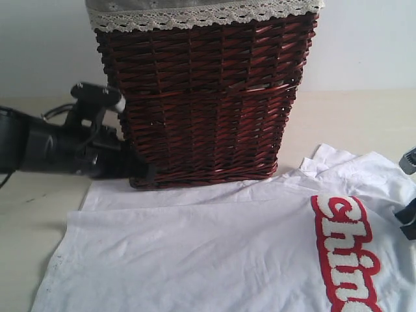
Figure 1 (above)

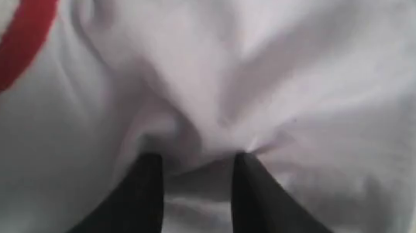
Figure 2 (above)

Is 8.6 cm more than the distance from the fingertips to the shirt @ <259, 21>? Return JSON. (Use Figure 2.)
{"value": true}
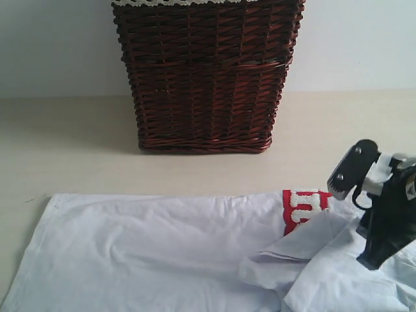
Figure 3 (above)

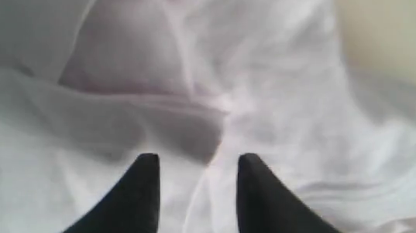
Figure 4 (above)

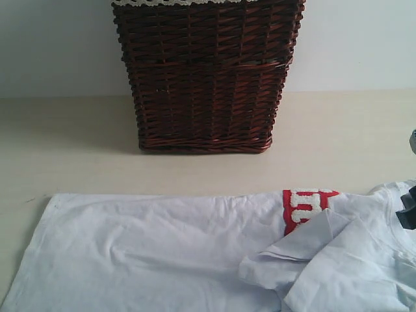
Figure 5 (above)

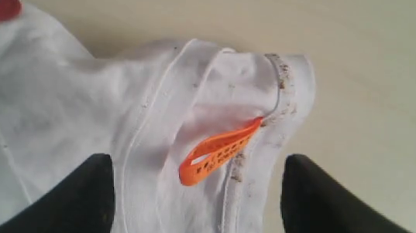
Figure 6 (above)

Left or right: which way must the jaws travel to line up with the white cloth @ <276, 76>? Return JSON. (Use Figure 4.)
{"value": "right"}
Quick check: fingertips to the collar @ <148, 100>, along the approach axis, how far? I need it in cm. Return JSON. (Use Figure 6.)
{"value_cm": 6.3}
